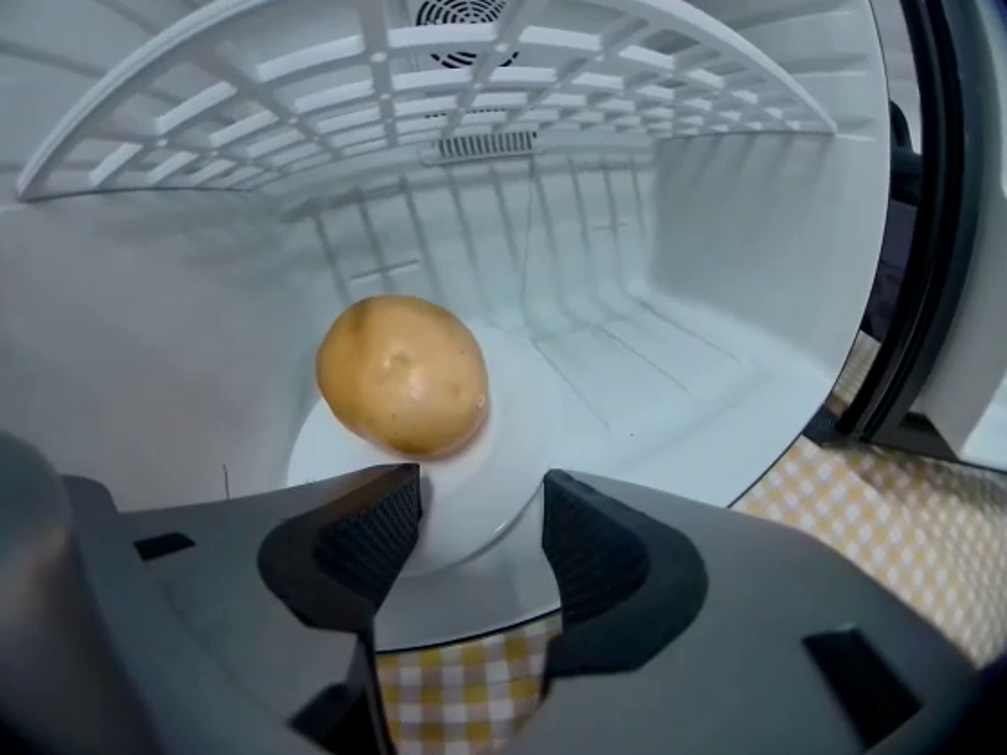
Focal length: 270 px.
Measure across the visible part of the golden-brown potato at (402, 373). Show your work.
Real size ≈ 8.5 cm
Edges: (322, 345), (486, 404)
Size in pixels = sqrt((486 - 322)^2 + (404 - 345)^2) = 174 px
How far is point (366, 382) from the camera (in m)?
0.112
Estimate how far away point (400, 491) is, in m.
0.082
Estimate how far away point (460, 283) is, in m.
0.231
